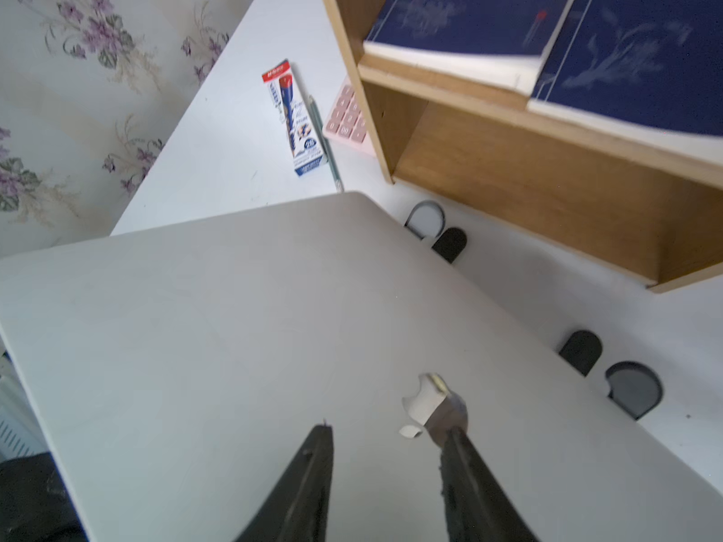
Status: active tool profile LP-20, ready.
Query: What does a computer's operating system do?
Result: It manages the computer's hardware and lets other programs run.
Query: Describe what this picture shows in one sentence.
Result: A gripper's dark fingers point at a large pale panel with a shiny emblem, on a white desk with a wooden shelf and floral wallpaper nearby.
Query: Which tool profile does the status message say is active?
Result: LP-20
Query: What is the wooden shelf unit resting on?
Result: A white desk surface
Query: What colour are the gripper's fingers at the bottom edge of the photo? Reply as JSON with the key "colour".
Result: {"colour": "black"}
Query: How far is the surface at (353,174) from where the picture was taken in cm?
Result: 41.8 cm
